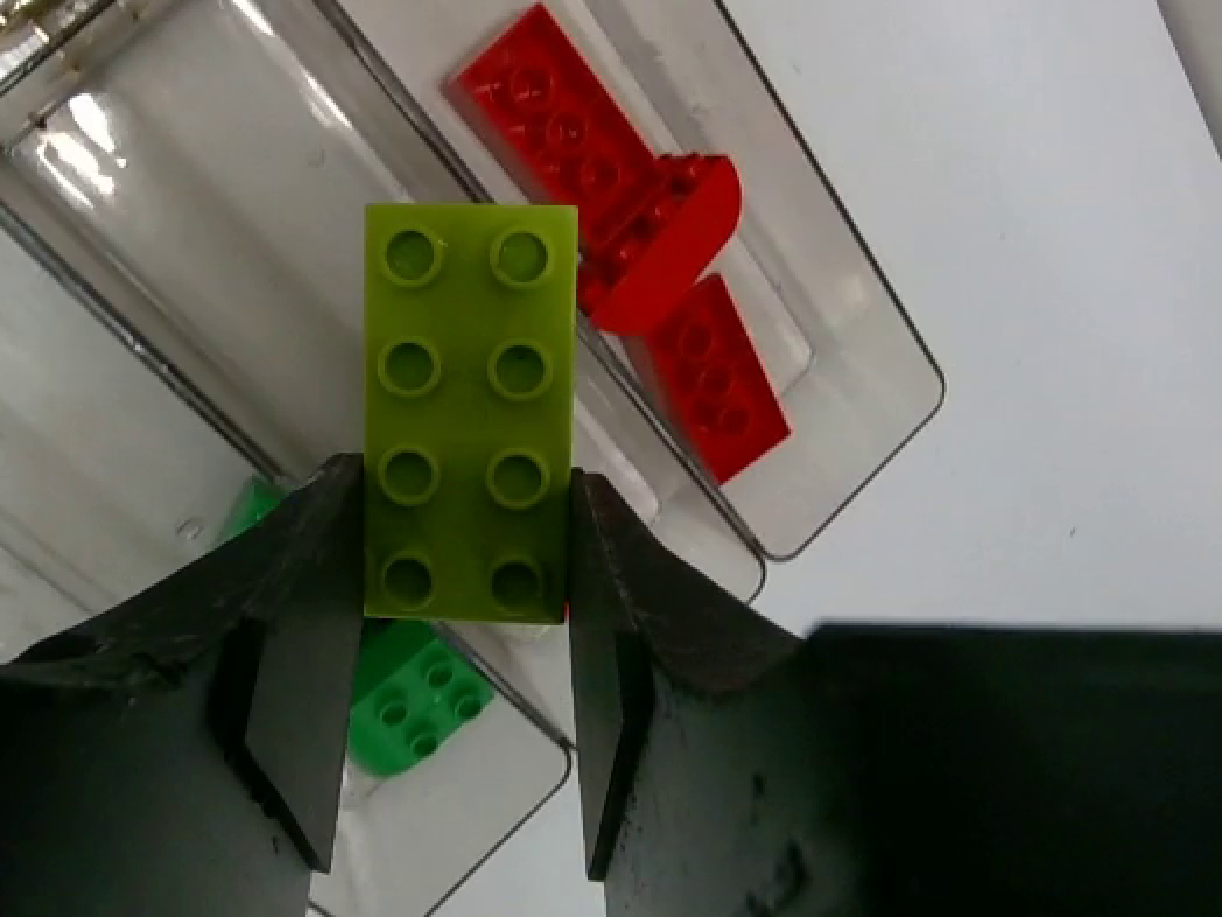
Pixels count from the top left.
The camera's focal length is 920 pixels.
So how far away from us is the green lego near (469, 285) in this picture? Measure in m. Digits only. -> 0.139
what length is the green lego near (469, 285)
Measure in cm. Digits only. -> 6.3
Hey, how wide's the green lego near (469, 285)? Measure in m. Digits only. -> 0.031
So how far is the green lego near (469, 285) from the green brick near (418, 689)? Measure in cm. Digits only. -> 15.6
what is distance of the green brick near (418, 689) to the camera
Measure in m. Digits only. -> 0.256
